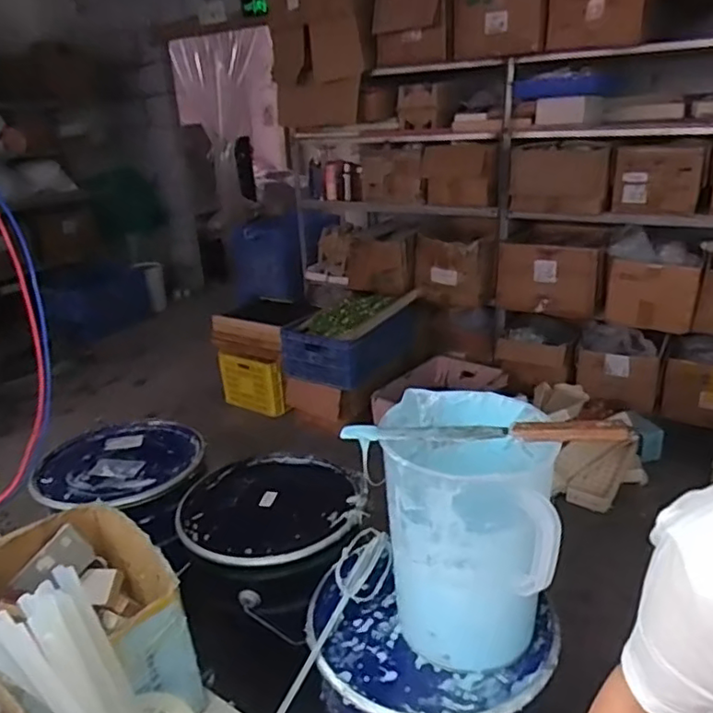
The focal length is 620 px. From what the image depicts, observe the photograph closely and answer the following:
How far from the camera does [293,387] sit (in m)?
2.828

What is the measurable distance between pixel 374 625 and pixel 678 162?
239.5 cm

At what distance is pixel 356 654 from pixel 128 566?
0.341 meters

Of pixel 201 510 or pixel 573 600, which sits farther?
pixel 573 600

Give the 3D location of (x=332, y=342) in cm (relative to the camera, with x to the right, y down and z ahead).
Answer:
(-10.5, -6.1, 265.0)

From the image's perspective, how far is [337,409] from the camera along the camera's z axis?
2762mm

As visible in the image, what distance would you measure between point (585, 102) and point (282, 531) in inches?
91.04

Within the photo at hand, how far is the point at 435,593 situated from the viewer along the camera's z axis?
681 millimetres

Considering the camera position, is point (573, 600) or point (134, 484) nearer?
point (134, 484)

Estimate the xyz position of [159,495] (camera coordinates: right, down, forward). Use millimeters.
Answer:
(-332, 234, 1040)

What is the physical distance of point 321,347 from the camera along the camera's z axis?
8.794 ft

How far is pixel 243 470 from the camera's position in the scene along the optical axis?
1.065 metres

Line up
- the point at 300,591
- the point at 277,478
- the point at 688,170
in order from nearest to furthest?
1. the point at 300,591
2. the point at 277,478
3. the point at 688,170

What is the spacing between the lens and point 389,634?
0.743m

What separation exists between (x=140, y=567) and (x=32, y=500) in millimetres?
298

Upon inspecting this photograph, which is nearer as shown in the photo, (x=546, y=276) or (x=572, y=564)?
(x=572, y=564)

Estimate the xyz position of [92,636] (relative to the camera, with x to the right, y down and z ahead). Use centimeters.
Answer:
(-25.1, 26.5, 58.5)

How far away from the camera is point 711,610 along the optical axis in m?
0.482

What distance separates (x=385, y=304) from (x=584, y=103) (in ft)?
3.891

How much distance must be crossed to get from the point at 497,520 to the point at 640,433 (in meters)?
2.241

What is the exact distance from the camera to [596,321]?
2.775m

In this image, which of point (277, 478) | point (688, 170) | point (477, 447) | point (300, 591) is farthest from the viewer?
point (688, 170)

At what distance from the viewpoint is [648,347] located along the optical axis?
2.644m
